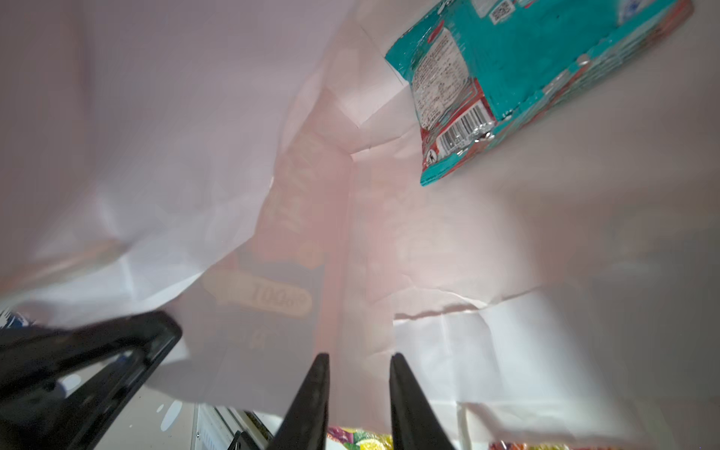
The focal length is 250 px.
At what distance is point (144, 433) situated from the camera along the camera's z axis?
0.512m

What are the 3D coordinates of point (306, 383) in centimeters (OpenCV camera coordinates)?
(-1.6, 4.6, 7.7)

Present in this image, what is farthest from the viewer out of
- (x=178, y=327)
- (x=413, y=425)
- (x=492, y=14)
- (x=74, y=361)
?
(x=492, y=14)

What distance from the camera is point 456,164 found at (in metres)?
0.167

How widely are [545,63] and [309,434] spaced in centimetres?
16.1

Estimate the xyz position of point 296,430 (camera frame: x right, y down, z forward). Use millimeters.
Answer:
(-15, 47, 61)

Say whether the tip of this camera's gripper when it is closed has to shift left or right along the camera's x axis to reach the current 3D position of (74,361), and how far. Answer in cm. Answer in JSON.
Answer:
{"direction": "left", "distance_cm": 9.5}

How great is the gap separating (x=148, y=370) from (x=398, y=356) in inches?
3.82

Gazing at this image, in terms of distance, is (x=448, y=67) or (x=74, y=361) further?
(x=448, y=67)

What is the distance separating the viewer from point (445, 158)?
16.8cm

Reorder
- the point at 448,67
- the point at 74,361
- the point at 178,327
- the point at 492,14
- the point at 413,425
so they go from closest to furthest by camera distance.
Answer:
the point at 413,425 → the point at 74,361 → the point at 178,327 → the point at 492,14 → the point at 448,67

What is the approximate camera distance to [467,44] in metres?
0.149

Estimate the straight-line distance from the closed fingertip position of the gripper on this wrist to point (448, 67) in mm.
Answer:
169

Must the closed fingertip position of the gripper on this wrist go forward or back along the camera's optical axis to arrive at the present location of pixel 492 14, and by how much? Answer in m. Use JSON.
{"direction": "forward", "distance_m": 0.041}

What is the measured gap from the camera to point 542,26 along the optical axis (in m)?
0.116

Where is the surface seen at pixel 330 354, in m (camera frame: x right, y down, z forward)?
(-0.020, 0.090, 0.181)

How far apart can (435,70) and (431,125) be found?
0.112ft

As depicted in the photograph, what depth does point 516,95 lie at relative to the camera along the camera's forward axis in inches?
4.91

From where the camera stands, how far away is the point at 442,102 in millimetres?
169

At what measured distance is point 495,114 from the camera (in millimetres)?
133

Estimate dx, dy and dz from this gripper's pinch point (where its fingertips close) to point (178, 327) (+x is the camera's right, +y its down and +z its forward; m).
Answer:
(-0.074, -0.009, 0.010)

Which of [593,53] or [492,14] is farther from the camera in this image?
[492,14]

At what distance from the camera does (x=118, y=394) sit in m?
0.095

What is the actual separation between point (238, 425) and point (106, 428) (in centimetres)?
46.7

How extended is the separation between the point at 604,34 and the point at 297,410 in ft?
0.551

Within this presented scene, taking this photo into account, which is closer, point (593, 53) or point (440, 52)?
point (593, 53)

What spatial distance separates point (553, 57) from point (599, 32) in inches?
0.60
